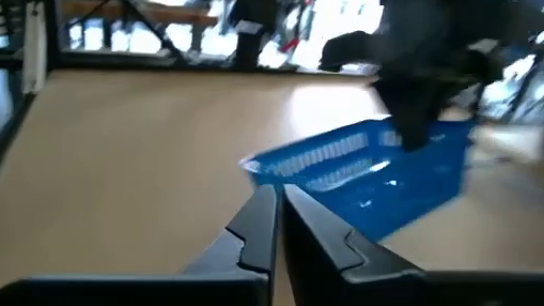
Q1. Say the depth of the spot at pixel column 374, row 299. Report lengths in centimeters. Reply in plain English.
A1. The spot at pixel column 374, row 299 sits 5.0 centimetres from the camera.

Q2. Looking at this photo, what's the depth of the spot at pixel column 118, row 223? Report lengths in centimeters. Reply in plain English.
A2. The camera is separated from the spot at pixel column 118, row 223 by 26.7 centimetres.

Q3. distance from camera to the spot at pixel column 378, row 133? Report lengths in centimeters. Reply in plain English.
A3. The distance from the camera to the spot at pixel column 378, row 133 comes out to 31.6 centimetres.

